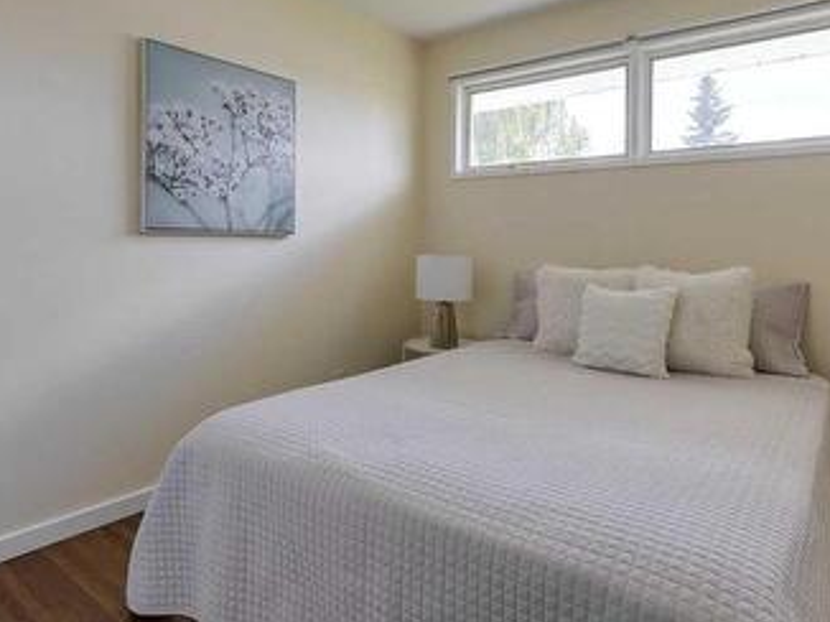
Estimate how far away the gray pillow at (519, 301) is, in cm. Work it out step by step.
Edges: (531, 269), (517, 339)
True size ≈ 36.7 cm
Size in pixels = √((531 - 517)² + (339 - 269)²) = 71 px
Focal length ≈ 560 px
Depth = focal length × true size / size in pixels = 560 × 36.7 / 71 = 289.5 cm
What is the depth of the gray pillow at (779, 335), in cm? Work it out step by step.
Edges: (781, 283), (781, 375)
True size ≈ 36.6 cm
Size in pixels = 375 - 283 = 92 px
Depth = focal length × true size / size in pixels = 560 × 36.6 / 92 = 222.8 cm
